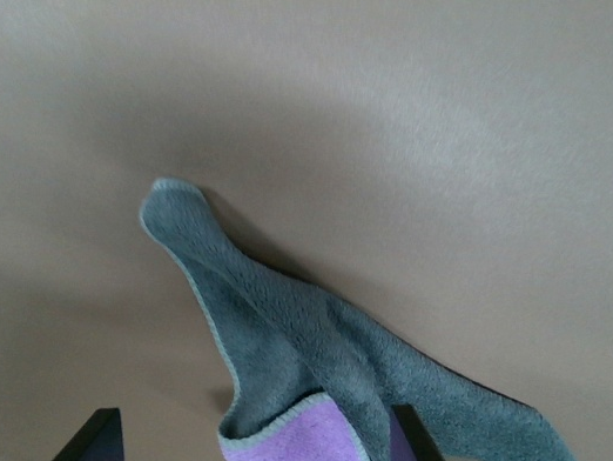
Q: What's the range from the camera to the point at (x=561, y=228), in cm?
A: Somewhere near 21.6cm.
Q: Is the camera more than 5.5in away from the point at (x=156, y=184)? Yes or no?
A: yes
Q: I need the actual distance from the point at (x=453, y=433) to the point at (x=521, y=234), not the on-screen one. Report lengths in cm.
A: I'd say 10.9cm.
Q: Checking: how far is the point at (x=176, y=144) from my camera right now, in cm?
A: Roughly 21.9cm.
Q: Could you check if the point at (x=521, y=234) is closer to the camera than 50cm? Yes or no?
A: yes
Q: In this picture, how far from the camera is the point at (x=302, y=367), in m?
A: I'd estimate 0.223m.
